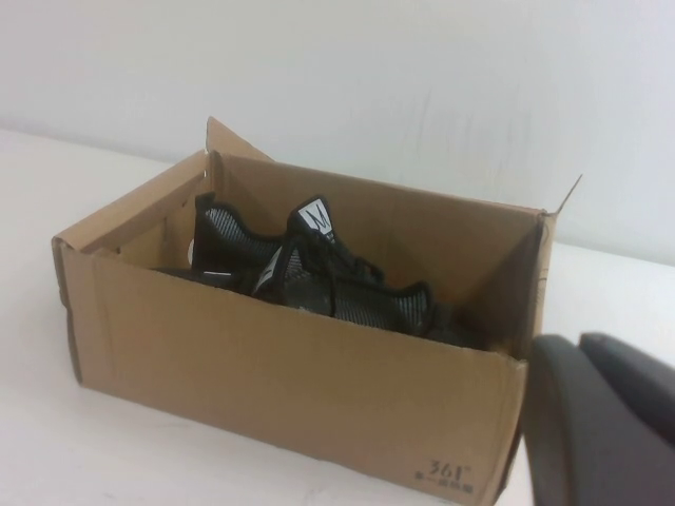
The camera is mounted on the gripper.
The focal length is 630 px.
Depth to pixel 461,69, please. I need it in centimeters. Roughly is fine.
71 cm
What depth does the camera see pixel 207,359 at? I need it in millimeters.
433 mm
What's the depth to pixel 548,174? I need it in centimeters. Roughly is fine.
74 cm
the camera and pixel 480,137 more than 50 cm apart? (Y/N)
Y
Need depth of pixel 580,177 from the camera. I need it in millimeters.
724 mm
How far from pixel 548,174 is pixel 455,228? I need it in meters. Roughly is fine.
0.25 m
